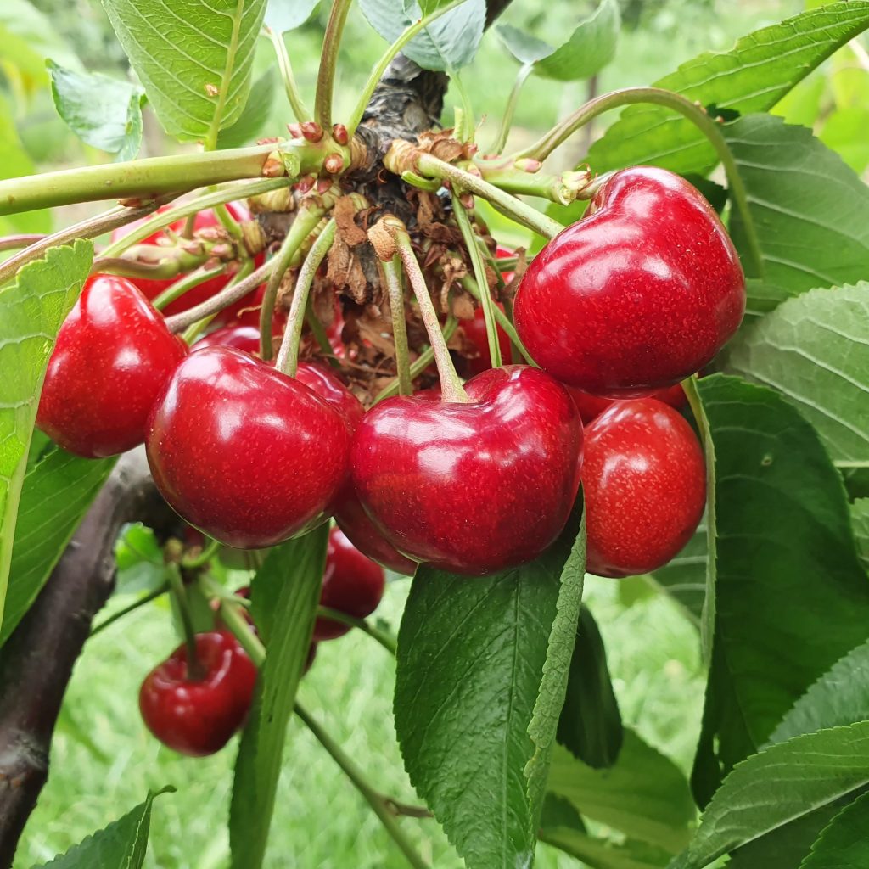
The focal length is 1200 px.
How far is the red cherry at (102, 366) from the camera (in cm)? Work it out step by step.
Edge pixels: (141, 291), (64, 449)
Actual span ≈ 2.3 cm
Span in pixels = √((141 - 64)² + (449 - 291)²) = 176 px
Distance = focal length × actual span / span in pixels = 1200 × 2.3 / 176 = 15.7 cm
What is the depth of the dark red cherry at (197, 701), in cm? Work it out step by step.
Edge pixels: (154, 737), (247, 655)
Actual span ≈ 2.7 cm
Span in pixels = √((247 - 154)² + (737 - 655)²) = 124 px
Distance = focal length × actual span / span in pixels = 1200 × 2.7 / 124 = 26.1 cm
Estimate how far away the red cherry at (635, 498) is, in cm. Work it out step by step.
Edge pixels: (644, 397), (644, 573)
Actual span ≈ 2.4 cm
Span in pixels = 573 - 397 = 176 px
Distance = focal length × actual span / span in pixels = 1200 × 2.4 / 176 = 16.4 cm
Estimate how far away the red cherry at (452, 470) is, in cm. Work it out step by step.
Edge pixels: (351, 470), (580, 470)
Actual span ≈ 2.7 cm
Span in pixels = 580 - 351 = 229 px
Distance = focal length × actual span / span in pixels = 1200 × 2.7 / 229 = 14.1 cm
